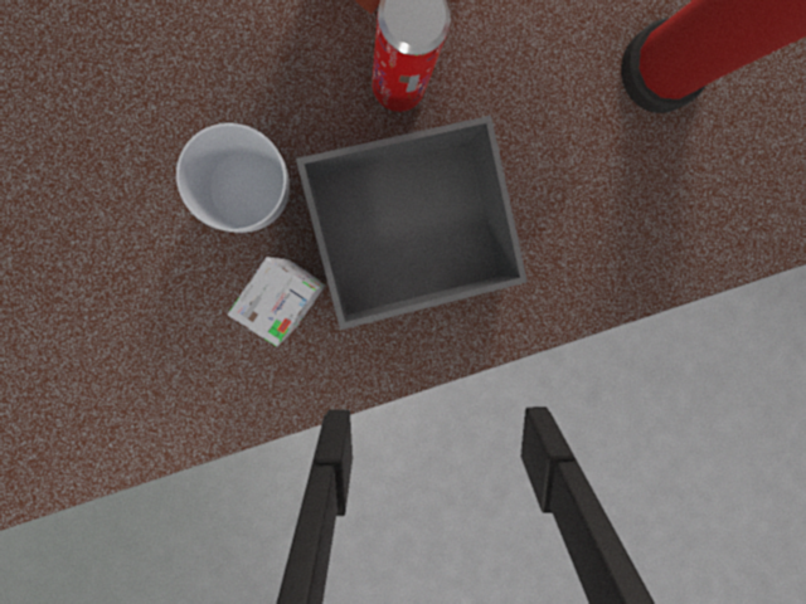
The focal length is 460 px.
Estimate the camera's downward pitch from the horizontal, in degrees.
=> 83
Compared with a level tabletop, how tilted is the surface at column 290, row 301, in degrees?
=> 0
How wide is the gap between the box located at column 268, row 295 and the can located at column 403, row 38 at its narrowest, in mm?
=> 181
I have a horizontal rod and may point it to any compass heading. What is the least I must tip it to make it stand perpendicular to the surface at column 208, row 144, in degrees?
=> 5
